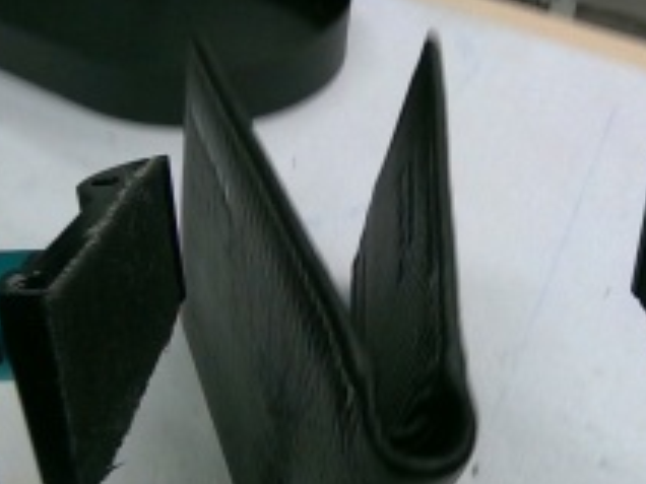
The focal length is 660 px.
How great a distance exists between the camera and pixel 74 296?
2.96 inches

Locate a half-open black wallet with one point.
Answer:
(351,327)

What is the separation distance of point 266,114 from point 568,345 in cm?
16.1

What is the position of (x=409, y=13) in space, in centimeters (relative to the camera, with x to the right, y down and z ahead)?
(5.0, -13.2, 37.8)

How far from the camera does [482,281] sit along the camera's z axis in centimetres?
23.0

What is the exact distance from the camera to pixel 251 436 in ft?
0.480

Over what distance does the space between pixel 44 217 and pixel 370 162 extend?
127 mm

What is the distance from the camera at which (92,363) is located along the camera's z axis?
0.261 ft

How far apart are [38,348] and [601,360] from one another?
0.183 metres

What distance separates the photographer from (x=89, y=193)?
0.093 metres

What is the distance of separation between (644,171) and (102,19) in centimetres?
27.4

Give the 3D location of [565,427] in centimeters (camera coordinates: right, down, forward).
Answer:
(7.1, 5.4, 19.0)

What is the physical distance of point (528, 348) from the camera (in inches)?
8.26

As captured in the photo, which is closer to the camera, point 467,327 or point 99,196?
point 99,196

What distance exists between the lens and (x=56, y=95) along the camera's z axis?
0.978ft

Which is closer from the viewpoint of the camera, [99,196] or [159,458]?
[99,196]

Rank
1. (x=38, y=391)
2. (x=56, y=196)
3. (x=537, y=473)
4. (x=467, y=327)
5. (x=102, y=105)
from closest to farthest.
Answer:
(x=38, y=391) < (x=537, y=473) < (x=467, y=327) < (x=56, y=196) < (x=102, y=105)

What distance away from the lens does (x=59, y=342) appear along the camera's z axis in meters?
0.072
